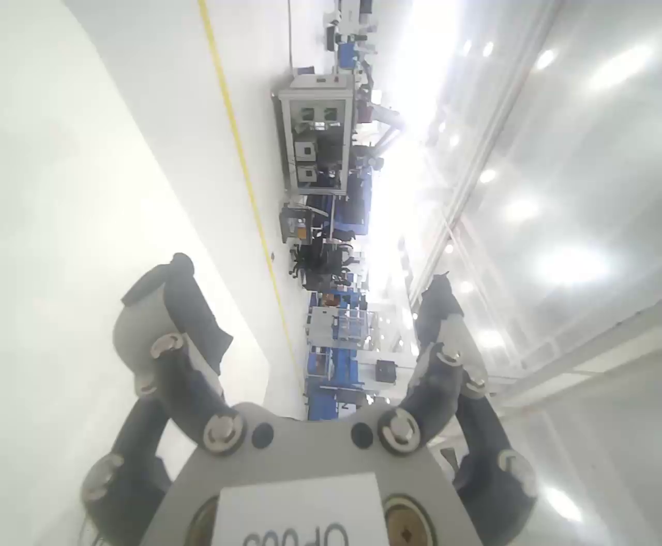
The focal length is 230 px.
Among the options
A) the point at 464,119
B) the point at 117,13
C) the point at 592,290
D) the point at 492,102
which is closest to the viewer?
the point at 117,13

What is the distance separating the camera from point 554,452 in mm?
2866

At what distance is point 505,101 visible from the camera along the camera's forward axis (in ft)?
11.835

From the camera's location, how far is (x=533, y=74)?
135.01 inches

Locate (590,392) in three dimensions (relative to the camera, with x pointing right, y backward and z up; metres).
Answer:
(3.046, -2.578, -1.351)

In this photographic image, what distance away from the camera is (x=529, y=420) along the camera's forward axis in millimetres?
3205

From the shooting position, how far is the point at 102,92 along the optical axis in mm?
261

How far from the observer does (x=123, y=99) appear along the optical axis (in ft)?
0.942

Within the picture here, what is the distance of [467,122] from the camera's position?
4406 mm

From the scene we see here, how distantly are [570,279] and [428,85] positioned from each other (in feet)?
14.393

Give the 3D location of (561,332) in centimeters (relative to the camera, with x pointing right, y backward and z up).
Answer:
(291.0, -276.3, -73.0)

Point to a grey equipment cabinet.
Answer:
(316, 139)

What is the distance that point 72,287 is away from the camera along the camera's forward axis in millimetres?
233

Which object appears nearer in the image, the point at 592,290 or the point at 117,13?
the point at 117,13

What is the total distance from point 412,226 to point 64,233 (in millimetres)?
5552

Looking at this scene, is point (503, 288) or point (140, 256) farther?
point (503, 288)

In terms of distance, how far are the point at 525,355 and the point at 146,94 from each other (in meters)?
4.431

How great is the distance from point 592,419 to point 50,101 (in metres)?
4.396
